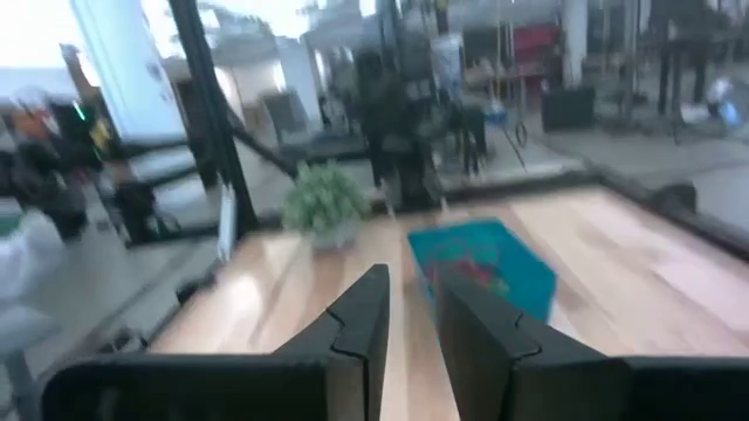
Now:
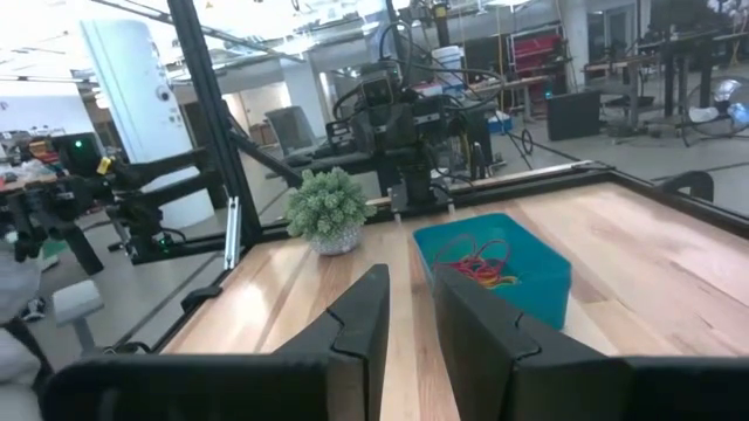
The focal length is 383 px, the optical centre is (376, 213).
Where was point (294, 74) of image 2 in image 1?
[289, 54]
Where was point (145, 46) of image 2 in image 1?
[137, 19]
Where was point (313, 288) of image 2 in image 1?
[307, 282]
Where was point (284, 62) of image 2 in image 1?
[280, 42]
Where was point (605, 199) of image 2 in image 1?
[594, 204]
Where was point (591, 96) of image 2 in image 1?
[586, 92]
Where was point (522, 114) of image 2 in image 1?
[518, 104]
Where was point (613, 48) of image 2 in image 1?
[612, 41]
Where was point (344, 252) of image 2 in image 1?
[338, 246]
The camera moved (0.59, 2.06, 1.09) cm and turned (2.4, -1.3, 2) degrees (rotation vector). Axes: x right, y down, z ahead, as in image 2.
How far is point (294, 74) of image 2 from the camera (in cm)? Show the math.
In image 1: (289, 54)
Lens distortion: small
Without the rotation = (289, 54) rotated by (-2.4, 1.3, -2) degrees = (294, 76)
Disparity in y = 76 - 74 = 2 px, too small to triangulate
Estimated depth: about 410.1 cm
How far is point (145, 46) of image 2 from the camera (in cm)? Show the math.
In image 1: (137, 19)
Lens distortion: small
Without the rotation = (137, 19) rotated by (-2.4, 1.3, -2) degrees = (147, 49)
Disparity in y = 49 - 46 = 3 px, too small to triangulate
Estimated depth: about 325.6 cm
